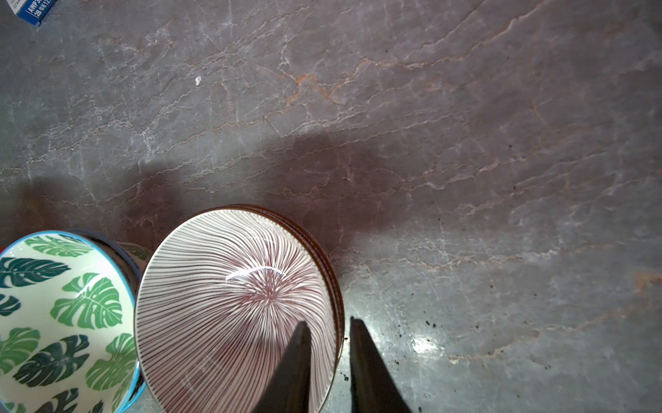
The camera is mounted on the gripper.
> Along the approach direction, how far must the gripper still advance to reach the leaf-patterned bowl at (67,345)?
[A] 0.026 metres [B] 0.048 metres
B
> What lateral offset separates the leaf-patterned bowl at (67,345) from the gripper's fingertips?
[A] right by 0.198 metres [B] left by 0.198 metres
B
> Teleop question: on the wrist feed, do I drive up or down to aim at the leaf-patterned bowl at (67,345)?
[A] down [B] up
A
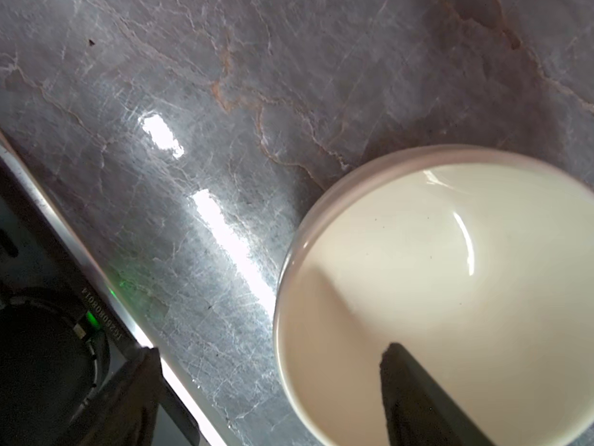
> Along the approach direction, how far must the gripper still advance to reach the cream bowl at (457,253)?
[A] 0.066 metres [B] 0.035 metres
A
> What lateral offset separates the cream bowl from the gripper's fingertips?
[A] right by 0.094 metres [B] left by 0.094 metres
A
